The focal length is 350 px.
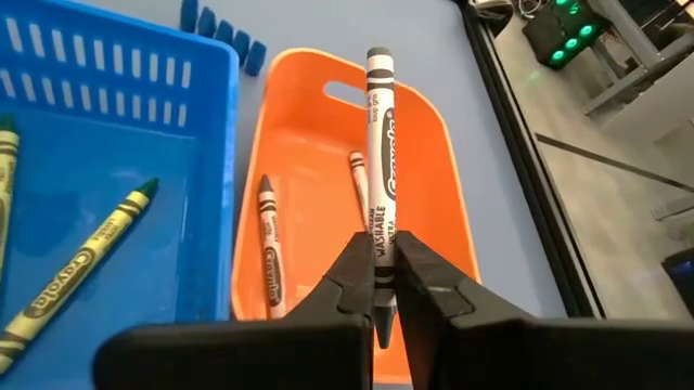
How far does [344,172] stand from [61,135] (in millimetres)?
148

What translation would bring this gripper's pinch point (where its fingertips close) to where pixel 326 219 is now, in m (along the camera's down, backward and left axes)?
(-0.004, -0.096, 0.022)

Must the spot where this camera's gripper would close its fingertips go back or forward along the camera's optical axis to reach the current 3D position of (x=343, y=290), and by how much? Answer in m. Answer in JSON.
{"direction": "back", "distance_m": 0.040}

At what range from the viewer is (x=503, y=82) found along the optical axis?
0.368 m

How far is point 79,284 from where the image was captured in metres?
0.139

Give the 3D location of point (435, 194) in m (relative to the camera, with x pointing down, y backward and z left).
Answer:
(0.000, -0.192, -0.048)

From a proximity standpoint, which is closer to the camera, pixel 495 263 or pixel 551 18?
pixel 495 263

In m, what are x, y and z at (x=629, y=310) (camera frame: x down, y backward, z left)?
(0.571, -1.729, -1.399)

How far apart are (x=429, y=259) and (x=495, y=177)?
25.1 centimetres

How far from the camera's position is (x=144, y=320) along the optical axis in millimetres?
142

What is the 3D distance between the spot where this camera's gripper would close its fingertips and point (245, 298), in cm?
8.2

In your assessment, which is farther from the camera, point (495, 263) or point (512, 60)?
point (512, 60)

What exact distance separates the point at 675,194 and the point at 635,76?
99.7 cm

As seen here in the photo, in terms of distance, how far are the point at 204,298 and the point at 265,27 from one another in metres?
0.225

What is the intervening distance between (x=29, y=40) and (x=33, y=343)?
0.119m

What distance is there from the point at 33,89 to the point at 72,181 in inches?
1.78

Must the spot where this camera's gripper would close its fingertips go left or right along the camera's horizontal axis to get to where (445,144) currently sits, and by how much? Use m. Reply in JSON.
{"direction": "right", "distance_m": 0.044}

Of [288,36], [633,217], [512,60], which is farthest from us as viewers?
[512,60]

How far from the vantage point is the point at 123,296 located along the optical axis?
0.143 metres

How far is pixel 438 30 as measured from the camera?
40.4 cm

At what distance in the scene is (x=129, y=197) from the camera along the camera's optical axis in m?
0.157

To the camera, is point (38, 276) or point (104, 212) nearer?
point (38, 276)

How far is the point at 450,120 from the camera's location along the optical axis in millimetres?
321

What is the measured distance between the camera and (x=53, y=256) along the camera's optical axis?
140mm

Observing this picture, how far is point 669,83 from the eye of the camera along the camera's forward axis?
242.5 cm

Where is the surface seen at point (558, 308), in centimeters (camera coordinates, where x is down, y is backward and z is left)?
(8.4, -25.8, -15.7)

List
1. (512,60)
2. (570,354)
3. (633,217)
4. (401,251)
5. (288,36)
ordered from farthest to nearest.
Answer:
1. (512,60)
2. (633,217)
3. (288,36)
4. (401,251)
5. (570,354)
